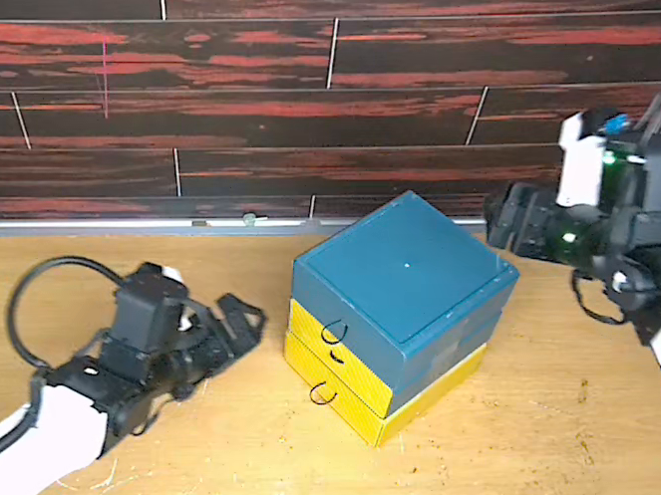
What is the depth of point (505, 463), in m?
0.966
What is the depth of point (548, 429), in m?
0.994
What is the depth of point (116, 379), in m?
0.652
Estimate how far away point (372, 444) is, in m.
0.967
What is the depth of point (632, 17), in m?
0.961
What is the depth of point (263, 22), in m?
0.958
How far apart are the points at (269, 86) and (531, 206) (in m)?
0.476
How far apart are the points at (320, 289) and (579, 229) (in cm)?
29.8
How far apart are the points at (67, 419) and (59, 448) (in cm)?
2.8
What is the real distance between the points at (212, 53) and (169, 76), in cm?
6.8
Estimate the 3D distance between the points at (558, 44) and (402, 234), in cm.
34.2
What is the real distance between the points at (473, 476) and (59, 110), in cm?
76.7
